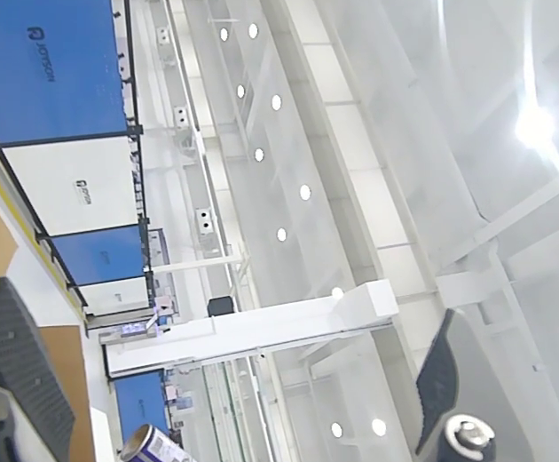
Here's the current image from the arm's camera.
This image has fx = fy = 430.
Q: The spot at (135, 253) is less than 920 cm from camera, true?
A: Yep.
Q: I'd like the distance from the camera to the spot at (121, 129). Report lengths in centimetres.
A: 297.0 cm.
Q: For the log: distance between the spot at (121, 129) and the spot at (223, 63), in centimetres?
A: 647.3 cm.
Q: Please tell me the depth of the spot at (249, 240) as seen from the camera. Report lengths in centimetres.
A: 796.2 cm.
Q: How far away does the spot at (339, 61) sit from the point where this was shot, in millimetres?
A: 6607 mm.
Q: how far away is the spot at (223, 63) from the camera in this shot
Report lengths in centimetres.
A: 889.0 cm.
